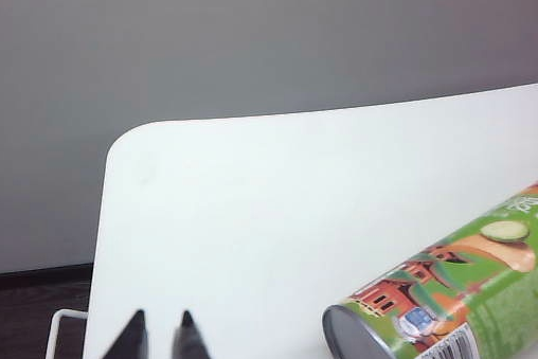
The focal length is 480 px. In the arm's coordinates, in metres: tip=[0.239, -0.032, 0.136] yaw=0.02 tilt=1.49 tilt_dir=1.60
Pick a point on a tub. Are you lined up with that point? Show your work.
Tub: at (459, 319)
Where the gripper would land if lowered straight down: below the picture
Error right in the picture ≈ 0.109 m
Error up in the picture ≈ 0.083 m
Picture right, in the arm's axes = (cos(yaw), sin(yaw)) = (cos(0.02), sin(0.02)) = (1.000, 0.020)
Picture up, in the arm's axes = (-sin(yaw), cos(yaw)) = (-0.020, 1.000)
Move = error right * picture right + error up * picture up = 0.109 * (1.000, 0.020) + 0.083 * (-0.020, 1.000) = (0.107, 0.085) m
New position = tip + move = (0.239, -0.032) + (0.107, 0.085) = (0.346, 0.053) m
Distance to move = sqrt(0.107^2 + 0.085^2) = 0.137 m
Lined up (within 0.02 m)? 0.137 >= 0.02, so no
